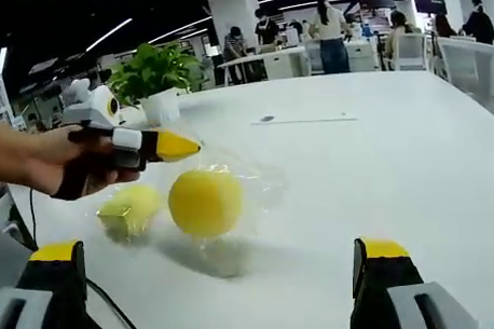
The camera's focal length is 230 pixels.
Getting the round yellow silicone sample to the smaller yellow-green block located at (129, 208) means moving it which way on screen, right or left? Left
Which direction in the image, down or up, should the smaller yellow-green block located at (129, 208) be moved toward the potted plant? Up
Compared with 20 centimetres, is the round yellow silicone sample wider? (yes/no) No
If someone dragged the round yellow silicone sample to the potted plant, would that drag bring the object closer to the camera or farther from it? Farther
